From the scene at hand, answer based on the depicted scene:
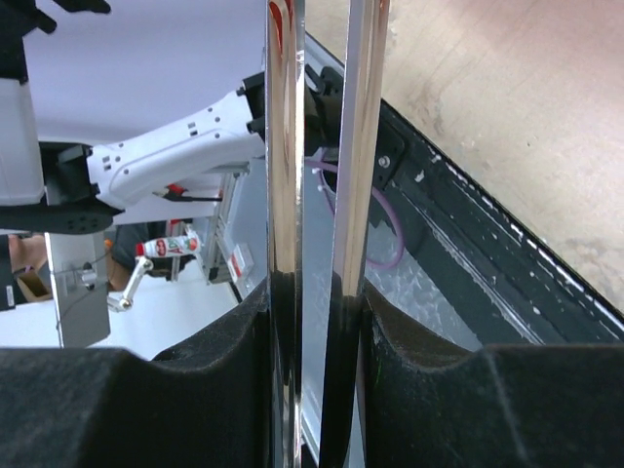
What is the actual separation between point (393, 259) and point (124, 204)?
0.326 metres

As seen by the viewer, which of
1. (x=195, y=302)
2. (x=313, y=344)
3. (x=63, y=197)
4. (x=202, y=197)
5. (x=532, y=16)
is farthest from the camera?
(x=195, y=302)

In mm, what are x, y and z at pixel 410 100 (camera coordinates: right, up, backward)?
(104, 156, -429)

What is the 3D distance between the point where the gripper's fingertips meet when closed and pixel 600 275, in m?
0.261

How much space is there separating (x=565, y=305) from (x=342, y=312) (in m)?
0.288

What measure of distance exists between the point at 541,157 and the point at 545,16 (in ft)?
0.365

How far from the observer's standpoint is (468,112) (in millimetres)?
370

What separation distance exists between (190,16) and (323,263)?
0.447 m

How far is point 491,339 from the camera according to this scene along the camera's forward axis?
14.50 inches

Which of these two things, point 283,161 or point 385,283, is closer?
point 283,161

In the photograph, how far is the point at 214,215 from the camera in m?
1.115

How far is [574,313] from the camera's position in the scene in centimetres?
30.7

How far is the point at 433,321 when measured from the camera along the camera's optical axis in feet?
1.407

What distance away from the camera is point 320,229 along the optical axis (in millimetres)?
601

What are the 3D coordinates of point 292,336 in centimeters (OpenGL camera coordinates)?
(-0.7, -2.8, -10.9)

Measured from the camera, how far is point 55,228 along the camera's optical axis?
425 millimetres

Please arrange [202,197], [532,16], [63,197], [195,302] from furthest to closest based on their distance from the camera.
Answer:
[195,302] > [202,197] > [63,197] > [532,16]

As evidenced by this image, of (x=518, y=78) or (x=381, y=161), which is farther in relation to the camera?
(x=381, y=161)

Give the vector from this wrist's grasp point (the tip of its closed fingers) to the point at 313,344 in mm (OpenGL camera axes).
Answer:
(-7, -165, -505)

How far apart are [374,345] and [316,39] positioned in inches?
22.89

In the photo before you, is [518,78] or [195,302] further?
[195,302]

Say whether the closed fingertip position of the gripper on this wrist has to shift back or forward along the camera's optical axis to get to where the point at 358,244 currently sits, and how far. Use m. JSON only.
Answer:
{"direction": "back", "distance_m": 0.048}

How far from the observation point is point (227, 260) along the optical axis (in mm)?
970

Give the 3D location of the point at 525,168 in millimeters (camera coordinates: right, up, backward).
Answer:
(180, 62, -330)

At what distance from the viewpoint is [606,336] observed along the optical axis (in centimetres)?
28.9

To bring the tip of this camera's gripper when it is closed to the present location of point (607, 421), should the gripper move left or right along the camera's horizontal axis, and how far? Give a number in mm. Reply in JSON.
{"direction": "right", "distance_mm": 24}

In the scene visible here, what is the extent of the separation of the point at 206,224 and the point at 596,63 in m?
1.107
